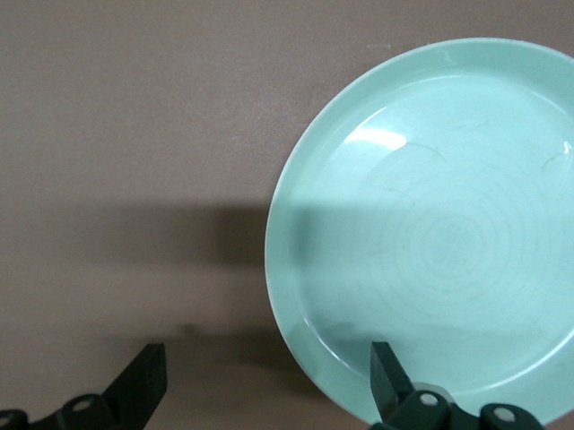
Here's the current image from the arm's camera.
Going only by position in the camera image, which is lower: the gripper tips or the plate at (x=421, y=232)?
the gripper tips
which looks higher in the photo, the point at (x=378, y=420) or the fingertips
the fingertips
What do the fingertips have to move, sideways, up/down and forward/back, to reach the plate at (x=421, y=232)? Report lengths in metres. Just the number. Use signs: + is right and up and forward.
0.074, 0.055, 0.008
